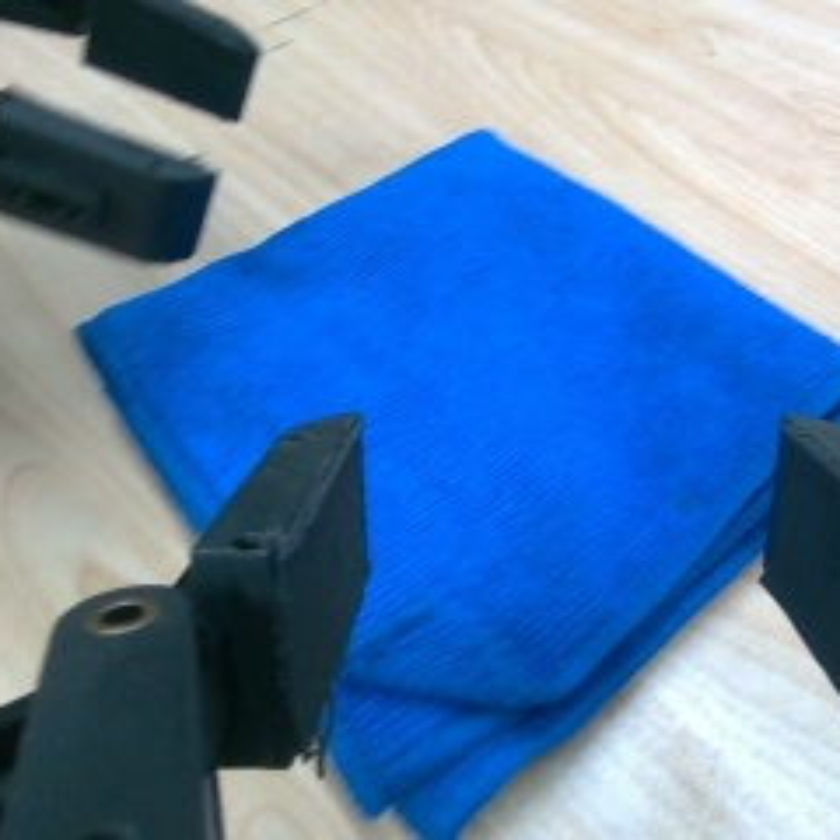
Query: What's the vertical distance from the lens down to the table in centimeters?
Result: 16.3 centimetres
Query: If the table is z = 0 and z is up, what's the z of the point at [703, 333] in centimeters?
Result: 2.3 centimetres
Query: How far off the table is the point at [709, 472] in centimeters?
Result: 1.9 centimetres
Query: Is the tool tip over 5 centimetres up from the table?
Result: yes
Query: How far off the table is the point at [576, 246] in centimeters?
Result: 2.0 centimetres
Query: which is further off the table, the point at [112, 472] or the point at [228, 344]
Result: the point at [228, 344]
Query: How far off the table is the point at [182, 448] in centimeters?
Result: 1.8 centimetres
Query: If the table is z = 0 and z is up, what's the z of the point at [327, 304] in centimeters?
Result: 2.0 centimetres
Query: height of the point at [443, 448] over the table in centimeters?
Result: 1.5 centimetres
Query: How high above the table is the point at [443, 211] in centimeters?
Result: 2.2 centimetres
